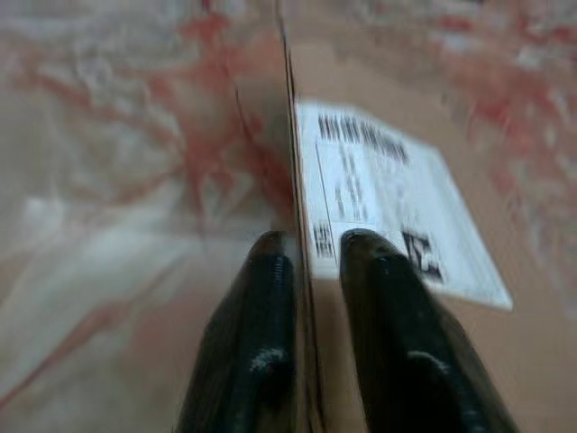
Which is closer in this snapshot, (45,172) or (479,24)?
(45,172)

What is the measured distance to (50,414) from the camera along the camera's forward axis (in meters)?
0.12

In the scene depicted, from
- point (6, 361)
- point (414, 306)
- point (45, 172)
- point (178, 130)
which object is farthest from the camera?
point (178, 130)

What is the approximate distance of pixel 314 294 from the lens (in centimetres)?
10.3

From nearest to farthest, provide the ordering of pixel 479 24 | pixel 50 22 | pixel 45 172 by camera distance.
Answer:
pixel 45 172
pixel 50 22
pixel 479 24

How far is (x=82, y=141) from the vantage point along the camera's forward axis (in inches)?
8.41

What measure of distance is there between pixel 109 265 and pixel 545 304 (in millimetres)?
196

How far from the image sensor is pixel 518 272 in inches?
6.67

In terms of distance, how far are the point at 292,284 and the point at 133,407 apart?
0.301 ft

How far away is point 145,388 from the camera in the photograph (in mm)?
130

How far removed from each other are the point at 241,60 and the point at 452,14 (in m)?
0.28

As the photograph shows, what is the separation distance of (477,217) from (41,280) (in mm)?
206

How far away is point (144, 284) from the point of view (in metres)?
0.16

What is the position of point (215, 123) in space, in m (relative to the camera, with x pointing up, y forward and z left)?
(0.060, 0.234, 0.049)

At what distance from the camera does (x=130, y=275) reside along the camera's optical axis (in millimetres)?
159

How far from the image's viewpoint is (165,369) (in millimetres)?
134

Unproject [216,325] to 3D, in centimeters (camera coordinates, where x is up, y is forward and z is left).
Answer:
(-2.1, 6.9, 1.4)

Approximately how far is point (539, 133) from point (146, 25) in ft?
1.10

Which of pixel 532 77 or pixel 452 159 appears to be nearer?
pixel 452 159

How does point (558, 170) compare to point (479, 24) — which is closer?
point (558, 170)

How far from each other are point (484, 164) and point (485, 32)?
24.1cm

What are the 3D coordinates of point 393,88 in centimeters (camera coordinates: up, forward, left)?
(8.9, 25.3, -7.2)

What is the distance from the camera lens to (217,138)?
0.22 meters
